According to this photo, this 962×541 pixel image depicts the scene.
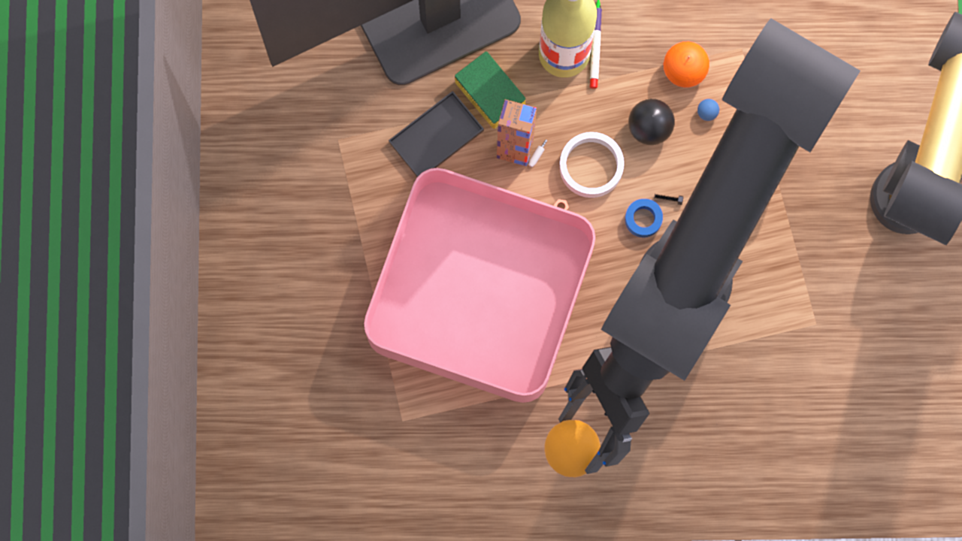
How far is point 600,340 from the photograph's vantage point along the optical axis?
3.039m

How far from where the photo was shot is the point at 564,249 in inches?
120.55

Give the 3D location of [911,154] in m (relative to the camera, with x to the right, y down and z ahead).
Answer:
(0.597, -0.161, 2.924)

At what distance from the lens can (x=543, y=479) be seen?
3.000m

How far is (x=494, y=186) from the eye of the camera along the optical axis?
9.861 ft

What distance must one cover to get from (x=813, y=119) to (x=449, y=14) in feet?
3.054

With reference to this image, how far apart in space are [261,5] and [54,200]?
122.6 centimetres

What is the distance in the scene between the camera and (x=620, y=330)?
7.947 feet

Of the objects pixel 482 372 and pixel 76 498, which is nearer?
pixel 482 372

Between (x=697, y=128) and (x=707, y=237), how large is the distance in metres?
0.762

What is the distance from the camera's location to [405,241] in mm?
3064

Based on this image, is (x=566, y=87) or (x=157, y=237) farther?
(x=566, y=87)

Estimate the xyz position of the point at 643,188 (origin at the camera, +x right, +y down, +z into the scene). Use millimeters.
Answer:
(238, -121, 3083)

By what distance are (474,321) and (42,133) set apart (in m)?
1.204

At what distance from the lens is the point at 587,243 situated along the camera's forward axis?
306.4 cm

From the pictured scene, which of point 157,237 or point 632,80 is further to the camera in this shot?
point 632,80

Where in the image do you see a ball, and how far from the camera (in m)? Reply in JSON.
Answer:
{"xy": [708, 110], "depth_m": 3.074}

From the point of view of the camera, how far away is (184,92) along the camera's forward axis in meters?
2.931
